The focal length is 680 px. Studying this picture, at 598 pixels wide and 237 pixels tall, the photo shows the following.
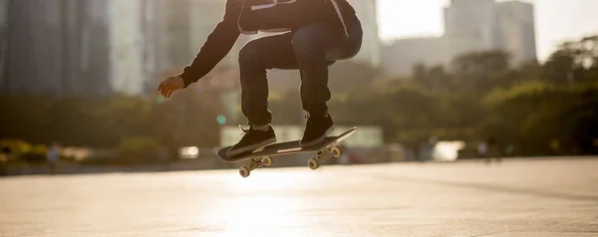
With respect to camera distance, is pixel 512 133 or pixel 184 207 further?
pixel 512 133

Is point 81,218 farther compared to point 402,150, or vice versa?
point 402,150

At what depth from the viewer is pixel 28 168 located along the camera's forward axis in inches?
1650

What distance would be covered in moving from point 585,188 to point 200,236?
9.32m

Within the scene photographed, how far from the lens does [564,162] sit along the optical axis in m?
37.3

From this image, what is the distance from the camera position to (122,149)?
52719 millimetres

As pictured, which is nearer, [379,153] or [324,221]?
[324,221]

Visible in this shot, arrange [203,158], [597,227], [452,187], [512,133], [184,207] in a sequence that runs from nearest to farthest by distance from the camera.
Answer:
[597,227] < [184,207] < [452,187] < [203,158] < [512,133]

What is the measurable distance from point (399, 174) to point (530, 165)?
11452 mm

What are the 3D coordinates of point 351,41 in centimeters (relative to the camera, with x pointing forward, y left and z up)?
(488, -38, 56)

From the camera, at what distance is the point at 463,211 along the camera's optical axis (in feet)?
27.2

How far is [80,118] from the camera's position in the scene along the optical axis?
7281 centimetres

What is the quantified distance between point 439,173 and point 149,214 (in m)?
18.2

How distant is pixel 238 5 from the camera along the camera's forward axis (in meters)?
5.13

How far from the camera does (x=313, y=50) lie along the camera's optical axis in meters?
4.80

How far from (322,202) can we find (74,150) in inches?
2122

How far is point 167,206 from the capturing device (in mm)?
10727

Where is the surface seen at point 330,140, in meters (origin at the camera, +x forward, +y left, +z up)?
(5.10, -0.24, -0.17)

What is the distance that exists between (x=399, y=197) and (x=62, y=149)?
172 ft

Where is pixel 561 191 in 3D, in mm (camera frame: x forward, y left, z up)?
(12102, -4690, -1308)

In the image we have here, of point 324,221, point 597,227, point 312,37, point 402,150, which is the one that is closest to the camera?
point 312,37

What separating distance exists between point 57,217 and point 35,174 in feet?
111

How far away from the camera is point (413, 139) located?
77.9 meters
